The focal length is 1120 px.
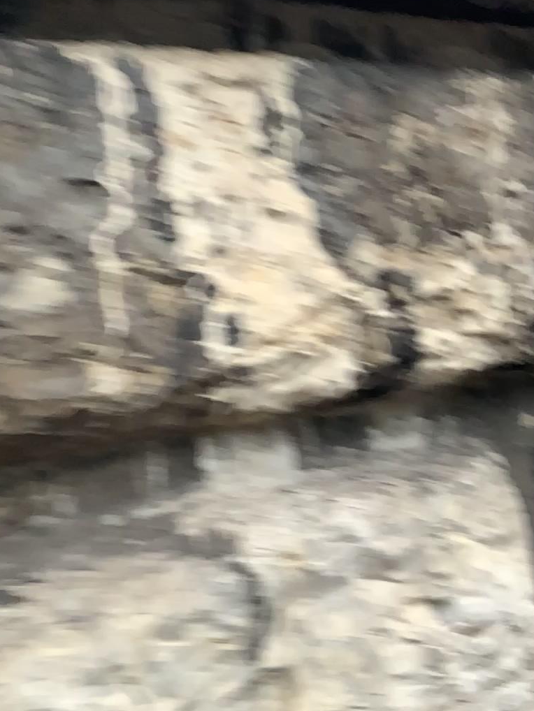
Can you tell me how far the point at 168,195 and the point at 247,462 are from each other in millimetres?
275

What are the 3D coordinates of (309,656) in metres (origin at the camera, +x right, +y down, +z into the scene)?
(0.04, 0.26, 1.01)

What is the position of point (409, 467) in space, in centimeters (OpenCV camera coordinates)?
(14, 11, 113)

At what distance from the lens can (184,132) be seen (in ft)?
3.18

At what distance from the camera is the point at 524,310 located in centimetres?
118

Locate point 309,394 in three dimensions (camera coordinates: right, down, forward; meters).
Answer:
(0.04, 0.04, 1.05)

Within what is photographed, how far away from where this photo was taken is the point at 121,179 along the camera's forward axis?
0.93m

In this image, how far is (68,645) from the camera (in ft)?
2.88

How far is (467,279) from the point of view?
114cm

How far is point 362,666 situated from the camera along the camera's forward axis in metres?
1.04

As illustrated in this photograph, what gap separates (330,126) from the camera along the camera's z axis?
1062 millimetres

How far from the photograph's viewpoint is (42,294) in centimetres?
88

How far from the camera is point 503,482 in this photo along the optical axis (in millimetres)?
1197
